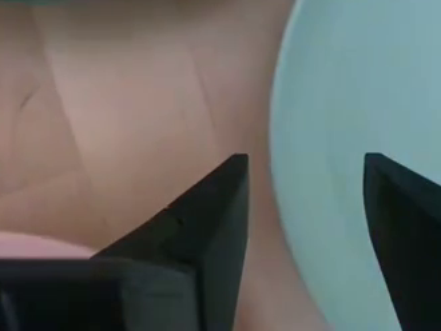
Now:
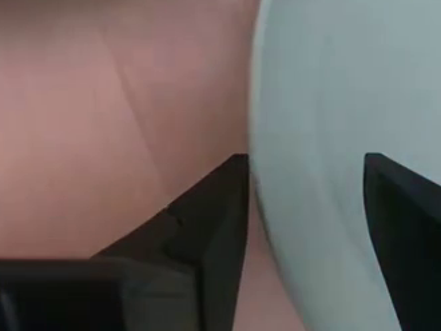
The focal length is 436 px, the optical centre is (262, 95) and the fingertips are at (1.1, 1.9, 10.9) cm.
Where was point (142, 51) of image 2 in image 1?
[216, 59]
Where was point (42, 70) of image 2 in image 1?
[142, 71]
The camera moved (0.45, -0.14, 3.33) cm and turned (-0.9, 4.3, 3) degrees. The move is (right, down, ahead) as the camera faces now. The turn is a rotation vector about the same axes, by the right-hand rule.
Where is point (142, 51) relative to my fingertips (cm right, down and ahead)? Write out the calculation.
In image 1: (216, 59)
Lens distortion: small
With the camera's turn undone = (216, 59) rotated by (0.9, -4.3, -3) degrees = (180, 55)
Disparity in x = 180 - 142 = 38 px
Pixels from centre = 180 - 262 = -82 px
Depth = (focal length * move right - pixels from centre * move ahead) / disparity = (436 * 0.45 - (-82) * 3.33) / 38 = (196.2 - (-273.06)) / 38 = 469.26 / 38 = 12.3 cm
Right of the camera = (x - centre x) * depth / focal length = (142 - 262) * 12.3 / 436 = -3.4 cm
Down from the camera = (y - centre y) * depth / focal length = (51 - 95) * 12.3 / 436 = -1.2 cm
Offset = (right, down, depth) - fingertips = (-3.4, -1.2, 12.3) - (1.1, 1.9, 10.9) = (-4.5, -3.1, 1.4) cm
Between the fingers? no
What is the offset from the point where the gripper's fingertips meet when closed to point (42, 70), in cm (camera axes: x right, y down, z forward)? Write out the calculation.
In image 1: (142, 71)
Lens distortion: small
With the camera's turn undone = (142, 71) rotated by (0.9, -4.3, -3) degrees = (105, 71)
Disparity in x = 105 - 42 = 63 px
Pixels from centre = 105 - 262 = -157 px
Depth = (focal length * move right - pixels from centre * move ahead) / disparity = (436 * 0.45 - (-157) * 3.33) / 63 = (196.2 - (-522.81)) / 63 = 719.01 / 63 = 11.4 cm
Right of the camera = (x - centre x) * depth / focal length = (42 - 262) * 11.4 / 436 = -5.8 cm
Down from the camera = (y - centre y) * depth / focal length = (70 - 95) * 11.4 / 436 = -0.7 cm
Offset = (right, down, depth) - fingertips = (-5.8, -0.7, 11.4) - (1.1, 1.9, 10.9) = (-6.9, -2.6, 0.5) cm
Between the fingers? no
